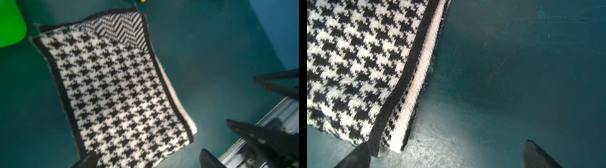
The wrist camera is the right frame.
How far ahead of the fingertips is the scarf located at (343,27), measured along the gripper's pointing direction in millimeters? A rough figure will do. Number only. 155
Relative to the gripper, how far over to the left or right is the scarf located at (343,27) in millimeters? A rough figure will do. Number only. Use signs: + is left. 138
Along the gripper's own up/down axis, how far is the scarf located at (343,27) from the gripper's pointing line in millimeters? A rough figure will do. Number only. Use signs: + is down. -34
